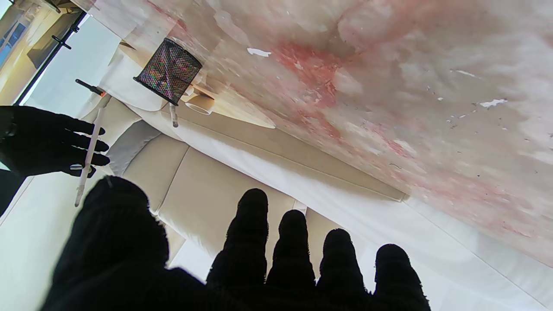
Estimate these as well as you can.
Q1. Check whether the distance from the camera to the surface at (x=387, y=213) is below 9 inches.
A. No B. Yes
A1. A

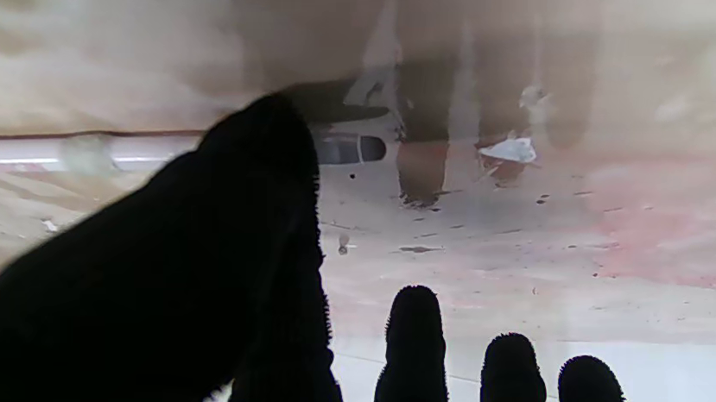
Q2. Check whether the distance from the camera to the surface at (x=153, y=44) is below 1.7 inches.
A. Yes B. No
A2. B

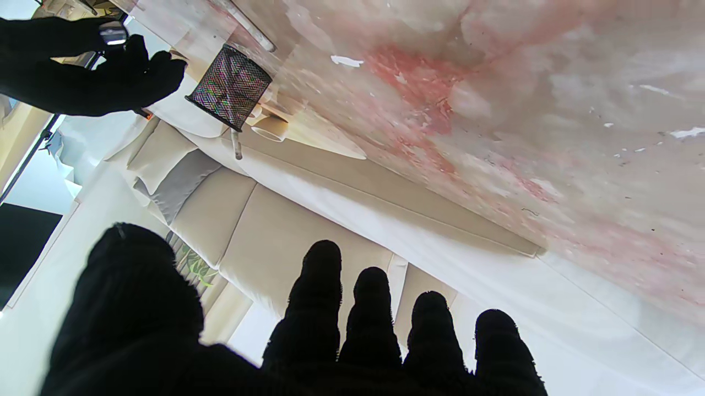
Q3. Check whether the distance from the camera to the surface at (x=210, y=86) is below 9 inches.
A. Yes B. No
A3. B

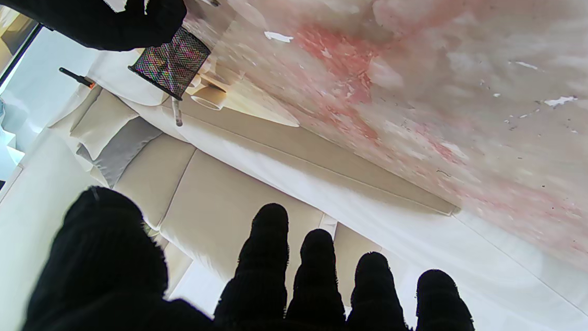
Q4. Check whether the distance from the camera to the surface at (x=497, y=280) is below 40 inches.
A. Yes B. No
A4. A

